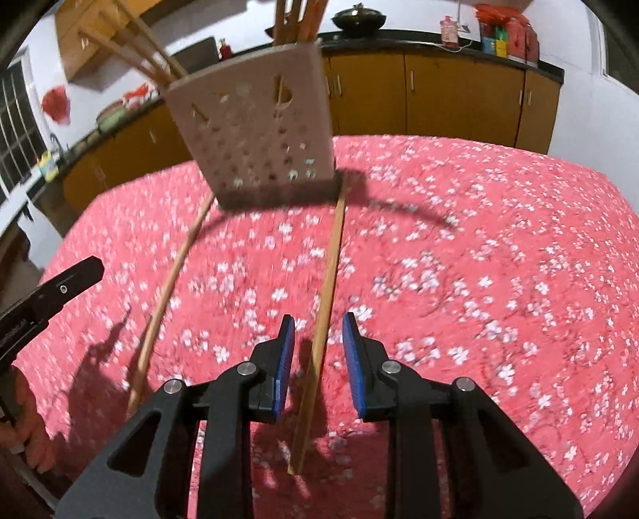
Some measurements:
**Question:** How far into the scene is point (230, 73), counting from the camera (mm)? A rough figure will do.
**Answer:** Depth: 130 millimeters.

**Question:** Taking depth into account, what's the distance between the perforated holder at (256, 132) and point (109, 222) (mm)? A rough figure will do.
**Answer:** My estimate is 330 millimeters.

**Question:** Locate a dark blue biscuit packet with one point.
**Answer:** I don't see the dark blue biscuit packet anywhere in the frame.

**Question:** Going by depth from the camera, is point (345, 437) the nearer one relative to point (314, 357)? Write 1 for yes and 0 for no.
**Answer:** 1

